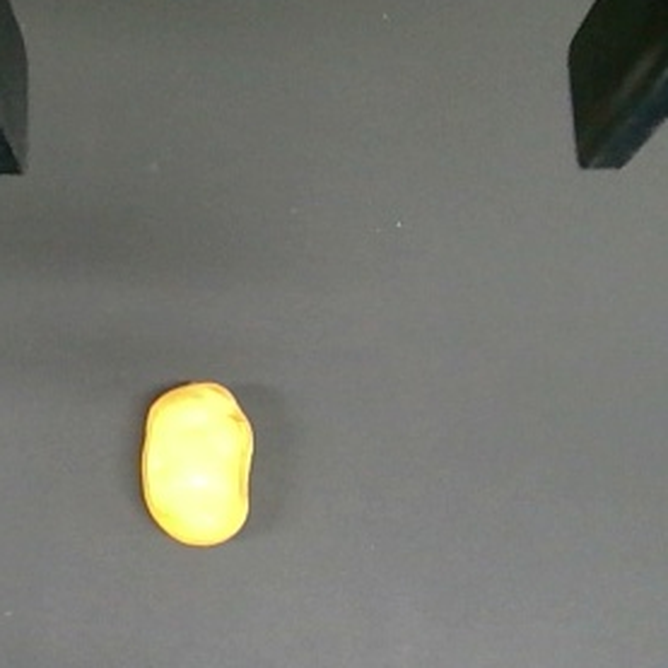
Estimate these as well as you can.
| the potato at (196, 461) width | 6.5 centimetres |
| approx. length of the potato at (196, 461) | 9.5 centimetres |
